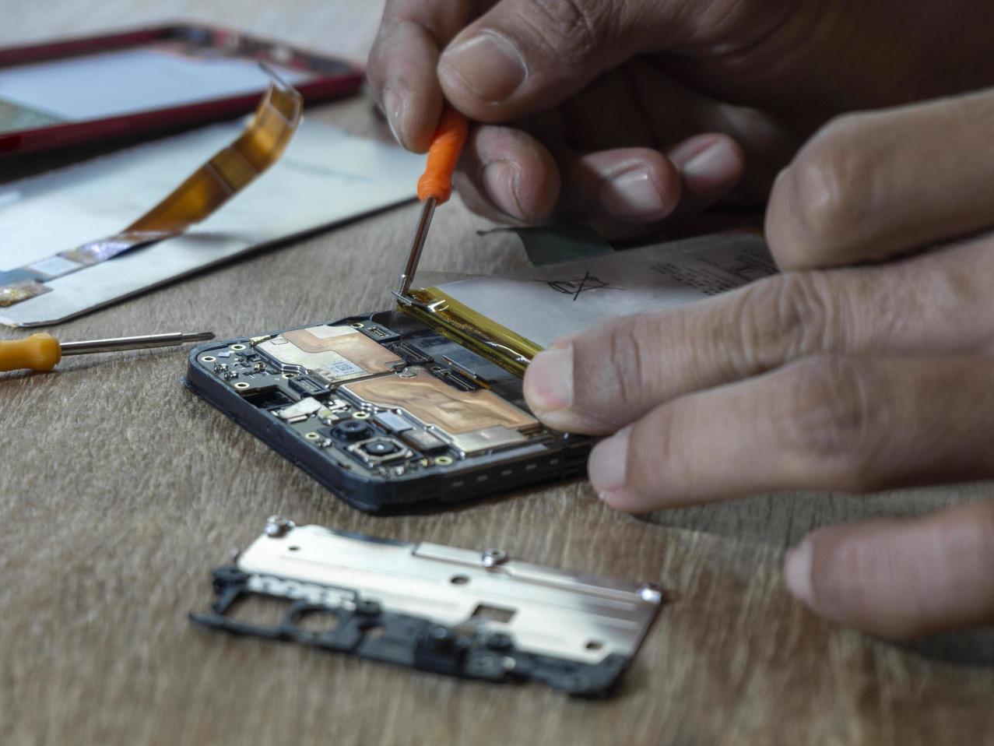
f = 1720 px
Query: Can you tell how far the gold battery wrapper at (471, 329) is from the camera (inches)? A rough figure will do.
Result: 13 in.
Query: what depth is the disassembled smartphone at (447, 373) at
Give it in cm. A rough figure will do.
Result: 32 cm.
